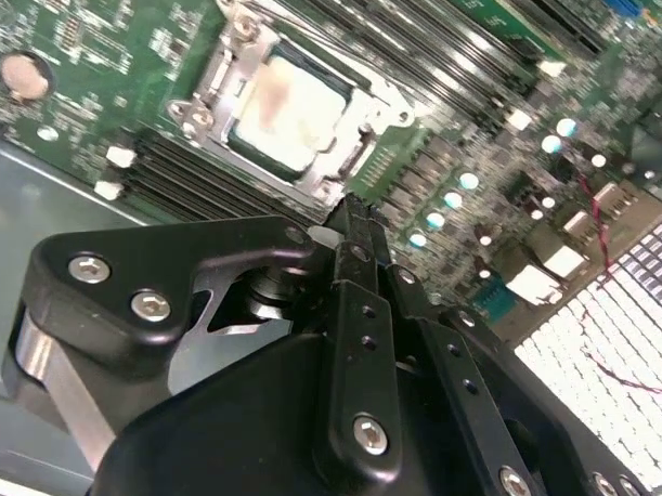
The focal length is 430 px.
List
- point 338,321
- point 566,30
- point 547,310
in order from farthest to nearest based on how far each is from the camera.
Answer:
point 547,310 → point 566,30 → point 338,321

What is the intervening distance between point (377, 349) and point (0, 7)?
224 mm

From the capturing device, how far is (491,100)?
0.197m

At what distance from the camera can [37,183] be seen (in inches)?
8.57

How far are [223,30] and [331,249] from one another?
0.403 feet

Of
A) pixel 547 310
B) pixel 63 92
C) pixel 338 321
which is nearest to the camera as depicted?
pixel 338 321

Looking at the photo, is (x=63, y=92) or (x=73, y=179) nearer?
(x=63, y=92)

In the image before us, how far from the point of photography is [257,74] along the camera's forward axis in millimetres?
191

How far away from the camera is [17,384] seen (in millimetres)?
75

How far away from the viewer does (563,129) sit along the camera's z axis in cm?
19.9

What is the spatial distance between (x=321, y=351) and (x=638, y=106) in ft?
0.678

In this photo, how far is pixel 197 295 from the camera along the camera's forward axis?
0.093 metres

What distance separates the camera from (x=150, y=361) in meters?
0.067

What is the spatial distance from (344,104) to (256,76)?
4.1cm

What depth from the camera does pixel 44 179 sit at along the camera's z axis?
217 mm

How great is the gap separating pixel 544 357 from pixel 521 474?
6.53 inches

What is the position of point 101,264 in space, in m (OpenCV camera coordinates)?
(-0.039, 0.003, 0.071)

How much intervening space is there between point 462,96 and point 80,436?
7.63 inches

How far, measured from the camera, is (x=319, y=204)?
9.01 inches

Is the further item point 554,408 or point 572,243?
point 572,243

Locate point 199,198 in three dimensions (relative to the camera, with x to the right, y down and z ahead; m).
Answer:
(-0.070, -0.026, 0.229)

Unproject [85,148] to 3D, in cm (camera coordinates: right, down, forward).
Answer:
(-12.6, -5.1, 21.8)

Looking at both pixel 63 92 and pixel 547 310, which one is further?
pixel 547 310
